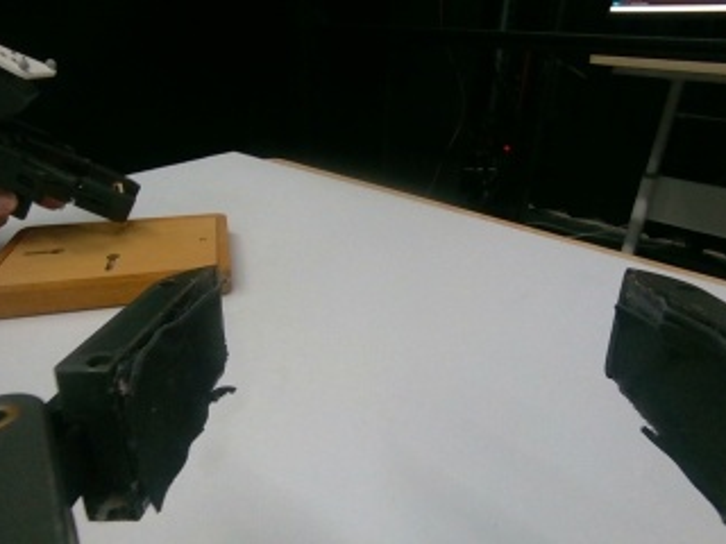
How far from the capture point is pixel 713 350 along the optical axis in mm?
68

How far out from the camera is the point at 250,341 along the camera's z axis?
323 mm

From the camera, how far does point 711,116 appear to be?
156.8 cm

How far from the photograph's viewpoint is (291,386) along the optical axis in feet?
0.935

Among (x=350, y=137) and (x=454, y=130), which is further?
(x=454, y=130)

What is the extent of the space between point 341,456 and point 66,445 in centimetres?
19.2

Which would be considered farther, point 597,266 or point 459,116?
point 459,116

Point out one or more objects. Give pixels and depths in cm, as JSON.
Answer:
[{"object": "board", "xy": [100, 266], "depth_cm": 36.2}]

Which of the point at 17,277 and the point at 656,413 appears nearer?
the point at 656,413

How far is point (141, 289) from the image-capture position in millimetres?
355

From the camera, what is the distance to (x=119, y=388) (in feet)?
0.209

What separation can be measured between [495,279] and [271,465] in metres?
0.249

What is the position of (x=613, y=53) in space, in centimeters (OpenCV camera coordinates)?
(56.5, -49.4, 109.9)

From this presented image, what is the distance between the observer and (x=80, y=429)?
0.065 metres

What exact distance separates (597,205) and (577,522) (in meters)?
1.986

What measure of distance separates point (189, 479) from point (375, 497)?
0.086 metres

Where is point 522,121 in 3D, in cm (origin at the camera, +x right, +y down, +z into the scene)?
(70.5, -66.4, 215.8)

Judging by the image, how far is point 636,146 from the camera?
178.8cm
